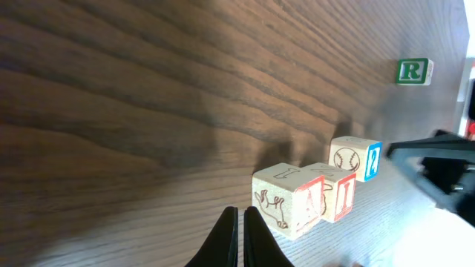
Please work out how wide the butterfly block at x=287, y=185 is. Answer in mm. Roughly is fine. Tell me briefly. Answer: About 39 millimeters across.
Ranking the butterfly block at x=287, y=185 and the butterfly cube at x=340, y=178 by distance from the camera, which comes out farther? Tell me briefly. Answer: the butterfly cube
